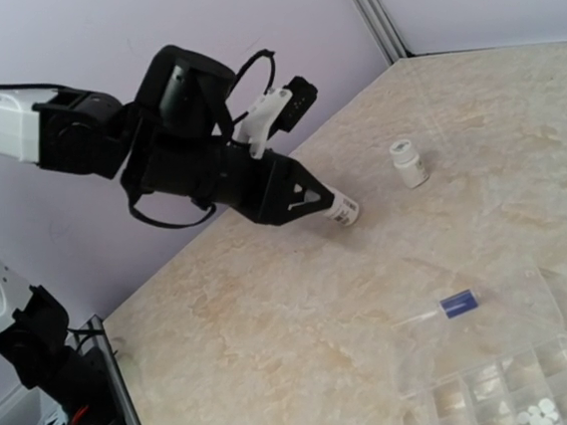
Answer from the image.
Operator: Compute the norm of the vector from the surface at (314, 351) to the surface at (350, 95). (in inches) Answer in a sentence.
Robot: In the real scene, the surface at (314, 351) and the surface at (350, 95) are separated by 24.9 inches, point to point.
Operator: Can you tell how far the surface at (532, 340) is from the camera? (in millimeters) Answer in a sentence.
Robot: The surface at (532, 340) is at a depth of 317 millimeters.
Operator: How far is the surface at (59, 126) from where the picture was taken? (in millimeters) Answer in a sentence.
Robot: The surface at (59, 126) lies at roughly 396 millimeters from the camera.
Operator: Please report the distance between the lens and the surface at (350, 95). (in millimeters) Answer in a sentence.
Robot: Along the camera's viewing axis, the surface at (350, 95) is 957 millimeters out.
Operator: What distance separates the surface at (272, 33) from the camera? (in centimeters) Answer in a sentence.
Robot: The surface at (272, 33) lies at roughly 86.1 centimeters from the camera.
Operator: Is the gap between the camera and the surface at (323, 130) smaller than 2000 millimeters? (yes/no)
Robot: Yes.
